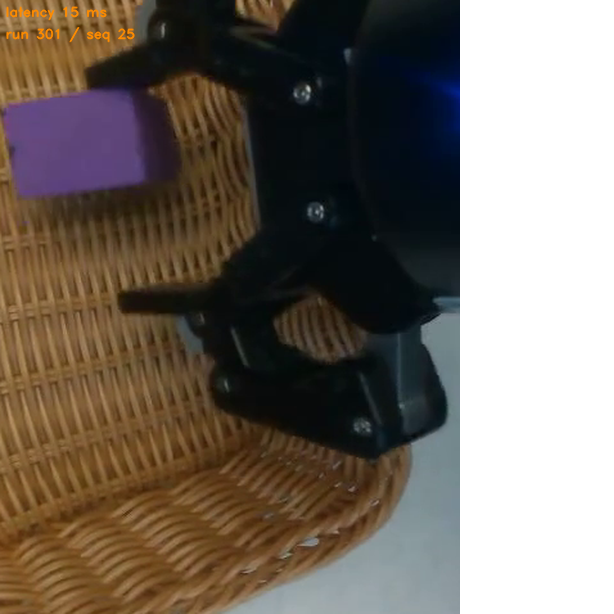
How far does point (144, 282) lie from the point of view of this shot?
about 29.5 cm
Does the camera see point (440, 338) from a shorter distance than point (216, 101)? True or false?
false
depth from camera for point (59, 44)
about 28.4 cm
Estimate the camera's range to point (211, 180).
about 30.5 cm
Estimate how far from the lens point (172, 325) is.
about 29.8 cm
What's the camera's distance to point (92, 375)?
about 28.9 cm
